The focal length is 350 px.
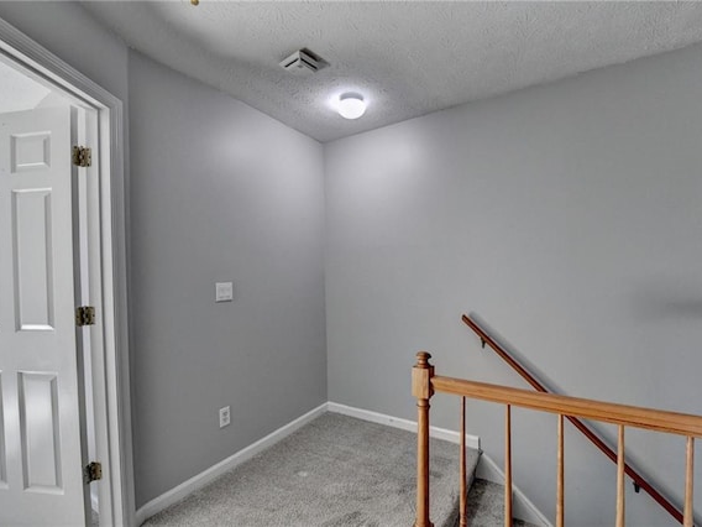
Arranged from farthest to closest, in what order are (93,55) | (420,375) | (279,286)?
(279,286), (93,55), (420,375)

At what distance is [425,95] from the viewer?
89.8 inches

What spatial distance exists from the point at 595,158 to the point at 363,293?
1.80 metres

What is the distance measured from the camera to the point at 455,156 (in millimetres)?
2441

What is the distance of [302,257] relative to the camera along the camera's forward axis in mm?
2825

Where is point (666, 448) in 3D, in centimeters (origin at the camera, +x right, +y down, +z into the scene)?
(170, 100, 178)

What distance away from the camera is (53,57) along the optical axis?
54.5 inches

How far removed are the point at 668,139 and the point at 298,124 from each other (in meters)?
2.32

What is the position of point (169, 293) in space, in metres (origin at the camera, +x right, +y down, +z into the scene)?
(-0.97, 0.16, 1.92)

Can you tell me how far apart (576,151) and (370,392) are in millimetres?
2230

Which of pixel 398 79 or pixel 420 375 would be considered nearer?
pixel 420 375

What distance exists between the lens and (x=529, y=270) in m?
2.17

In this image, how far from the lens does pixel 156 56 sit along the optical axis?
1854 mm

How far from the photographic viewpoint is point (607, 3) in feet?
4.76

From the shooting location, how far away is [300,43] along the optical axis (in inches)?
69.4

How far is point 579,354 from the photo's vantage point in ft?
6.60

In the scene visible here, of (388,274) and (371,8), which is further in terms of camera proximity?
(388,274)

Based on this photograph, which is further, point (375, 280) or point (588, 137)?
point (375, 280)

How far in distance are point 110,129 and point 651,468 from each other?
3.24 meters

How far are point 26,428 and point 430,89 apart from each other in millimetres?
2805

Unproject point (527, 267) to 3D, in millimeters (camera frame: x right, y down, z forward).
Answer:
(1137, 28, 2176)

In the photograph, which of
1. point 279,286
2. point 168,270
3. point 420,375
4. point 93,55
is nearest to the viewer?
point 420,375

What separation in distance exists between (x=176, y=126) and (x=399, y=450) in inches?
95.4
